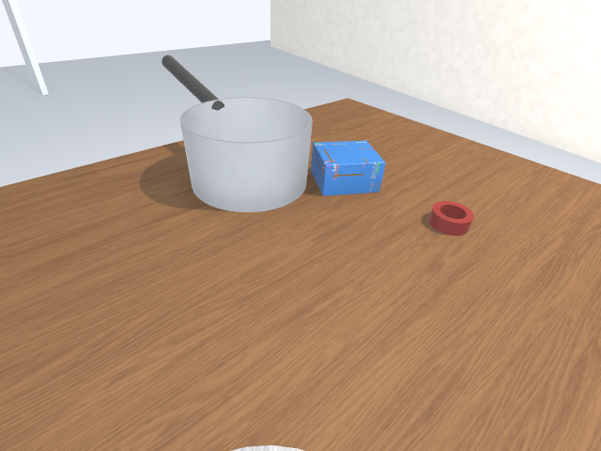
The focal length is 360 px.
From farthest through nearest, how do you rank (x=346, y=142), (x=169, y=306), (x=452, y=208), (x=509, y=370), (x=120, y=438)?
(x=346, y=142), (x=452, y=208), (x=169, y=306), (x=509, y=370), (x=120, y=438)

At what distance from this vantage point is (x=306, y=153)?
1.552 feet

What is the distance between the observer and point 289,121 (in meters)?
0.540

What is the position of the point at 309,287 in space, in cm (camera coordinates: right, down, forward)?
(0.9, 6.2, 36.1)

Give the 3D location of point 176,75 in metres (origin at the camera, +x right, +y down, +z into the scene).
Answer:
(-0.200, -0.241, 0.582)

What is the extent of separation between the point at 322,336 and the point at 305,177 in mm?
249

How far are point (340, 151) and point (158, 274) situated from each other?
0.292 m

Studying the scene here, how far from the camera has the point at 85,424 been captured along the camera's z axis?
24.7 centimetres

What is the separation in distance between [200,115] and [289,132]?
0.429 ft

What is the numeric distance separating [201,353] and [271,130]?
14.58 inches

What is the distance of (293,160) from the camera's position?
0.448 metres

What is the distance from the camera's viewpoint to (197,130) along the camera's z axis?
51.5 cm

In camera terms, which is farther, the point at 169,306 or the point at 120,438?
the point at 169,306

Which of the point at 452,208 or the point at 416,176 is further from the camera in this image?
the point at 416,176

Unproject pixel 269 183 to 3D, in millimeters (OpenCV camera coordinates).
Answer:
(-38, -51, 446)

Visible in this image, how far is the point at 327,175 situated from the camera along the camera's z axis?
0.486 metres

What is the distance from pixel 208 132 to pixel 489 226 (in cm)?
41.0

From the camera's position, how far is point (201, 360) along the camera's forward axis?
0.291m

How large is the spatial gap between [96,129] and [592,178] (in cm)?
313.9

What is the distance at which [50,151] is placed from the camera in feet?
6.938

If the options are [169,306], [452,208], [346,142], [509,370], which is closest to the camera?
[509,370]

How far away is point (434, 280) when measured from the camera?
0.378 m

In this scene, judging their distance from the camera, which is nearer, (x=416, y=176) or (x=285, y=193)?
(x=285, y=193)
